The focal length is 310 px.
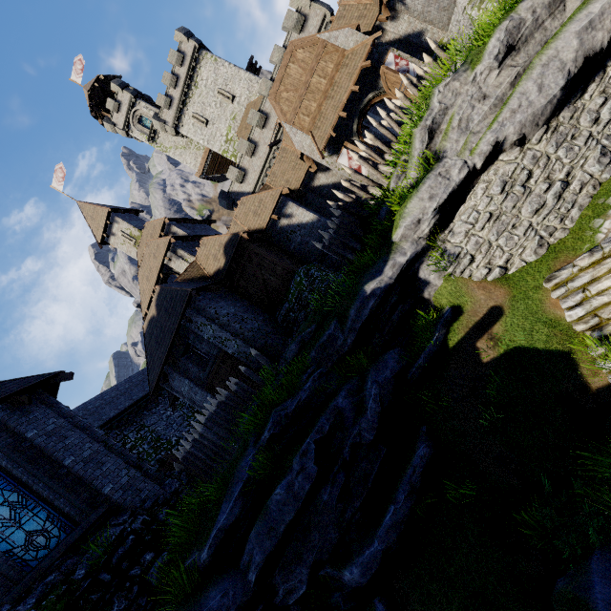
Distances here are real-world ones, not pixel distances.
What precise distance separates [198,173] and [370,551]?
46994 millimetres

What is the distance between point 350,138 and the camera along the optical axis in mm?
17562

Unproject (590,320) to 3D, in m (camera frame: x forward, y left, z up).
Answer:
(7.09, -6.61, -0.34)

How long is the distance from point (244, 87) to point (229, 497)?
43473 millimetres

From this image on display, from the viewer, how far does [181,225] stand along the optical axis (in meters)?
26.5

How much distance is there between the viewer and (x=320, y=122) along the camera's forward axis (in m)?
17.3

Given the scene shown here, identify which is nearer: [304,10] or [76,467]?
[76,467]

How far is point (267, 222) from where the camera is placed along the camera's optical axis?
63.2ft

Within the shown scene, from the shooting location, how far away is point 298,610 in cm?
687

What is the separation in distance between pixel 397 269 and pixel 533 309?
12.3 feet

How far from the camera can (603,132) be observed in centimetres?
827

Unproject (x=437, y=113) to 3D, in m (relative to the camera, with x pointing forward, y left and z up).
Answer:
(9.40, -4.07, 5.92)

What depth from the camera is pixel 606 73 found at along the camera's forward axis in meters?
8.23

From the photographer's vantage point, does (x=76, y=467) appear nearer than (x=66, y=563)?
No

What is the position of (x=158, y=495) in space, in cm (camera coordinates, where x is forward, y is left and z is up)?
(950, 456, -592)

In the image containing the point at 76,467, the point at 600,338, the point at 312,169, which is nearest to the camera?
the point at 600,338

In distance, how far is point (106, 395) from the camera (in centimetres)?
2575

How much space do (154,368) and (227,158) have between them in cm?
3567

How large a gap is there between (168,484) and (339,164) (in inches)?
683

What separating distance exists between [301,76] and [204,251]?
11.5 m

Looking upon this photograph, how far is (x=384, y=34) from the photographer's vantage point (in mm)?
18281

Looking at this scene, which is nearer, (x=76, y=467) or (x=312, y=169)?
(x=76, y=467)

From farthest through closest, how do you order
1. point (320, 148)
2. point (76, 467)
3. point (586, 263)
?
point (320, 148) → point (76, 467) → point (586, 263)
